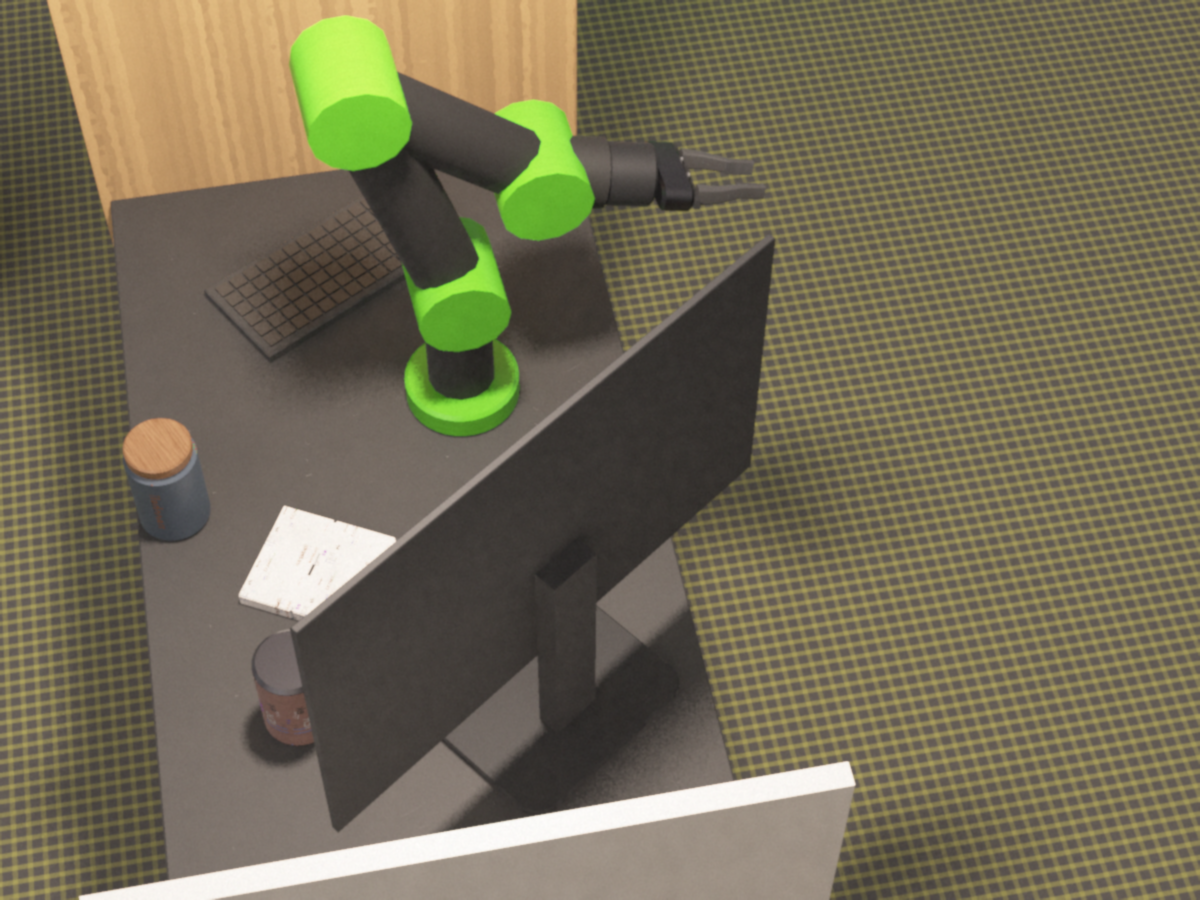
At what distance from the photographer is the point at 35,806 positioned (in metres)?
2.913

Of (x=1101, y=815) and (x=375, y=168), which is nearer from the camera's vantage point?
(x=375, y=168)

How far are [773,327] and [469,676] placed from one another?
1.561 metres

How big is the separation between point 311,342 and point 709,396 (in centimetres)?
62.5

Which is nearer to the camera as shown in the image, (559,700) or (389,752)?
(389,752)

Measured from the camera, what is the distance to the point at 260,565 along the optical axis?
2.248 metres

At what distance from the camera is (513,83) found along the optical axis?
254.3 centimetres

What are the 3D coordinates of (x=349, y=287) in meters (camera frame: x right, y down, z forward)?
(-0.290, -0.188, 2.470)

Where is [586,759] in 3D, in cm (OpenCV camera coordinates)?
(-1.3, 30.8, 212.3)

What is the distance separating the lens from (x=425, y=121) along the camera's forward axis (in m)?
2.020

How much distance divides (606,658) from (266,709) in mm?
349

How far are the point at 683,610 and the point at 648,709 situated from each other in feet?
0.425

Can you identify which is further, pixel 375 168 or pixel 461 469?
pixel 461 469

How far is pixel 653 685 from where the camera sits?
217.3 cm

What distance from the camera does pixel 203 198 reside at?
257.2 centimetres

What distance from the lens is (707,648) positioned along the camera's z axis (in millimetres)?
3066

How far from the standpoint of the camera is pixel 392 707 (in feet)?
6.140
